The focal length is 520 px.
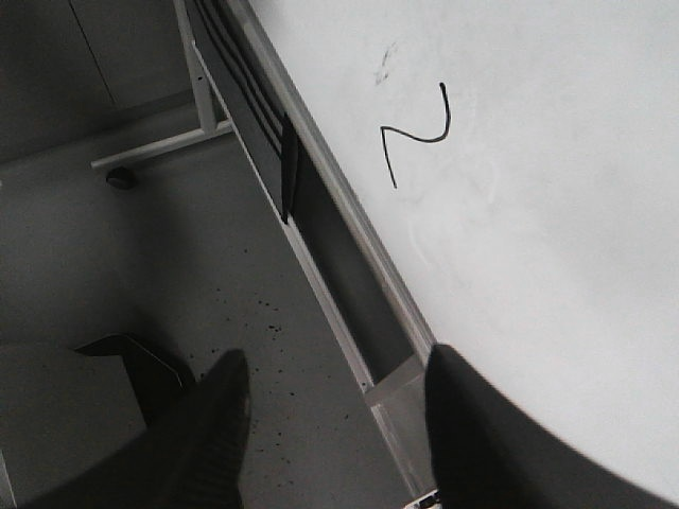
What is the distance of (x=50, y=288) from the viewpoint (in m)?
1.201

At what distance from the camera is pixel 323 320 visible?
1227 mm

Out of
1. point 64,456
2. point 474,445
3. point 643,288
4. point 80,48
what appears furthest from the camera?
point 80,48

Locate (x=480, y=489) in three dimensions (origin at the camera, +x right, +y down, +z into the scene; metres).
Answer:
(0.021, 0.038, 0.081)

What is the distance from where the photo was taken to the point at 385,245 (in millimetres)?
392

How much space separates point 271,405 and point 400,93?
92.2 cm

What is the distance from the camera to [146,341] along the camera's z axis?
3.843 ft

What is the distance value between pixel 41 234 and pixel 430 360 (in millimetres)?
1357

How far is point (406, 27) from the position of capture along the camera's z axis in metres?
0.358

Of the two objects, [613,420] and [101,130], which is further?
[101,130]

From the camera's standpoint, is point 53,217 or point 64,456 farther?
point 53,217

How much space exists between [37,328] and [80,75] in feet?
1.863

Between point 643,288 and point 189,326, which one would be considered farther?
point 189,326

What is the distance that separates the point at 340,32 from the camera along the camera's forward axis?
402 millimetres

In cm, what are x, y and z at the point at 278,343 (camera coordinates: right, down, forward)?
(-15.0, 22.9, 119.7)

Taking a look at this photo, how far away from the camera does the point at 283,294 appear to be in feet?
4.078

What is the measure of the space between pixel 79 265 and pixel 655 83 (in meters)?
1.249

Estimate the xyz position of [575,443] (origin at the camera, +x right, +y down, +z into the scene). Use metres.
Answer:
(0.135, 0.117, 0.305)

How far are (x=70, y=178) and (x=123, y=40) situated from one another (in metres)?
0.392

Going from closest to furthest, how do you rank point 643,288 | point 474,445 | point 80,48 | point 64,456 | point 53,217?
point 474,445 < point 643,288 < point 64,456 < point 80,48 < point 53,217

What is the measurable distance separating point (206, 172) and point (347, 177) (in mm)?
1013

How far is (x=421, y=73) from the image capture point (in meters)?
0.354

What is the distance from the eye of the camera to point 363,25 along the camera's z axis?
1.259 feet
